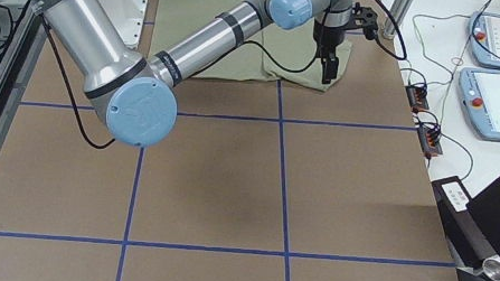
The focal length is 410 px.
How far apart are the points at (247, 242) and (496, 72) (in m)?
1.124
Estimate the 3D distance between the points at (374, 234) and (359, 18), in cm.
53.1
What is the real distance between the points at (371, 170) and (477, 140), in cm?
46.1
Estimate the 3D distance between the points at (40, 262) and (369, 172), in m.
0.886
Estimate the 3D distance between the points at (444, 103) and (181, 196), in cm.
96.6
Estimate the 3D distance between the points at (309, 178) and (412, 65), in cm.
70.5
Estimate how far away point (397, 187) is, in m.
1.112
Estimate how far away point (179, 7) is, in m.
1.535
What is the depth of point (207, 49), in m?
0.855
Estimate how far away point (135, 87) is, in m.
0.639
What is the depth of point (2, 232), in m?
1.037
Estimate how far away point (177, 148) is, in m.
1.183
